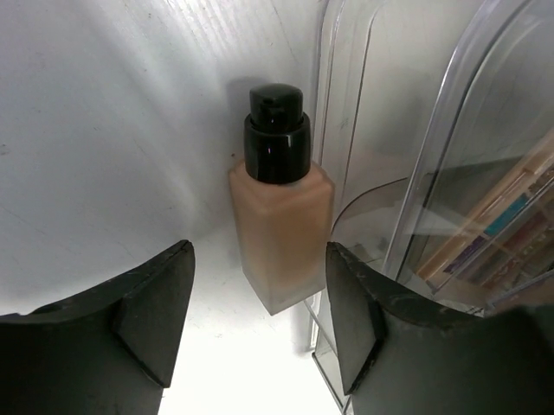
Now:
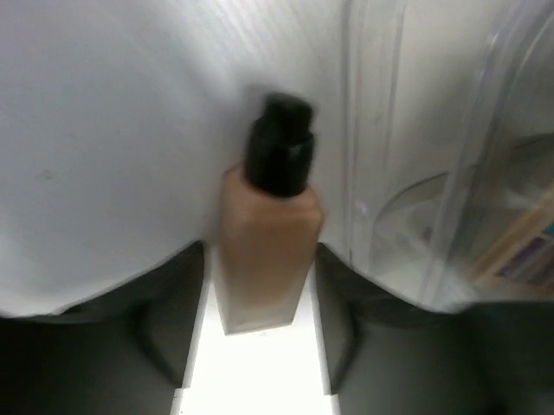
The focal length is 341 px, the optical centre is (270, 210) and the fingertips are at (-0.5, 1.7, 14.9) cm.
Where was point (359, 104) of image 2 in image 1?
[327, 110]
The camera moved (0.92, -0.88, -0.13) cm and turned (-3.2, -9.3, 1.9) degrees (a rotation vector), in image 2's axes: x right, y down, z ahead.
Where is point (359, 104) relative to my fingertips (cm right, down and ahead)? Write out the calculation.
Match in image 1: (327, 110)
Lens distortion: small
Without the rotation = (327, 110) rotated by (3.2, 9.3, -1.9) degrees = (384, 81)
Shift in x = 384 - 359 = 25 px
Pixels from centre = 384 - 270 = 114 px
Depth = (focal length * move right - pixels from centre * move ahead) / shift = (341 * 0.92 - 114 * (-0.13)) / 25 = (313.72 - (-14.82)) / 25 = 328.54 / 25 = 13.1 cm
Right of the camera = (x - centre x) * depth / focal length = (359 - 270) * 13.1 / 341 = 3.4 cm
Down from the camera = (y - centre y) * depth / focal length = (104 - 210) * 13.1 / 341 = -4.1 cm
Offset = (right, down, depth) - fingertips = (3.4, -4.1, 13.1) - (-0.5, 1.7, 14.9) = (3.9, -5.8, -1.8) cm
Is that point where the fingertips would close? no
